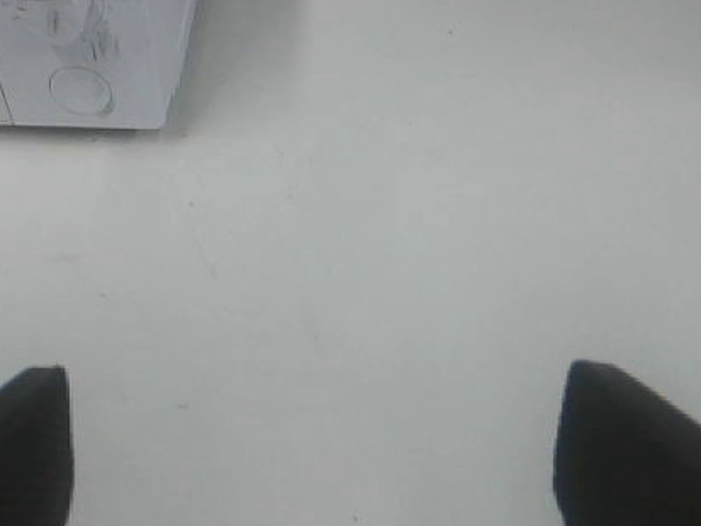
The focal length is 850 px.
Input: How far away from the viewer does the point at [540, 260] sit in cm? Just the number.
Output: 48.4
Input: Of the two, the point at [605, 481] and the point at [58, 73], which one is farther back?
Output: point at [58, 73]
Input: What is the distance between the camera and the point at [566, 472] in cm? Just the number.
Output: 12.2
